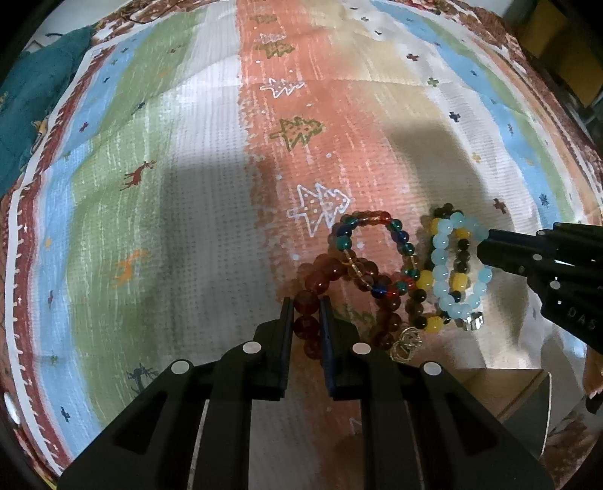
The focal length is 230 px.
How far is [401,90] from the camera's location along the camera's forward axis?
0.194 m

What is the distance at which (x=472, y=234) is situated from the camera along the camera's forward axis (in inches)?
5.26

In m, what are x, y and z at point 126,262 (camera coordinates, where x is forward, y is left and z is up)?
(0.130, 0.129, -0.009)

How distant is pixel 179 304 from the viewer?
12.7 cm

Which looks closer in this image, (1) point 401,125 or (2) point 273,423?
(2) point 273,423

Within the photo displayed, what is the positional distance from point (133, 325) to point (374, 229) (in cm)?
17.7

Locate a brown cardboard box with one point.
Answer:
[501,388]

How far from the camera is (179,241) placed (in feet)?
0.453

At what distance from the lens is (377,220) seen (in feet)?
0.496

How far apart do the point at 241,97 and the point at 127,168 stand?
0.122 metres

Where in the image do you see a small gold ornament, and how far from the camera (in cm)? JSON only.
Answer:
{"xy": [407, 341], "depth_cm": 13.5}

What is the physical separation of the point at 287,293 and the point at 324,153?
0.103m

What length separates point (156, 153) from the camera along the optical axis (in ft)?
0.507

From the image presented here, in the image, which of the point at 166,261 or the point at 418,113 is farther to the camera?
the point at 418,113

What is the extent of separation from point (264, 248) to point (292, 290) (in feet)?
0.102

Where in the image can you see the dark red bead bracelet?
[324, 273]

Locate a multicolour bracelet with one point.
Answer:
(381, 234)

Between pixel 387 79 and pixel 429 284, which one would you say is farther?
pixel 387 79

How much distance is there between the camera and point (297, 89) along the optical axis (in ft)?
0.594

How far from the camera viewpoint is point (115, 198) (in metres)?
0.142

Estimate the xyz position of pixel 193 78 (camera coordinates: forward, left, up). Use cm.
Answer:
(16.2, 11.1, 16.7)

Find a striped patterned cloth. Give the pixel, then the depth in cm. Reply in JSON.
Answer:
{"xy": [189, 196], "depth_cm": 14.7}
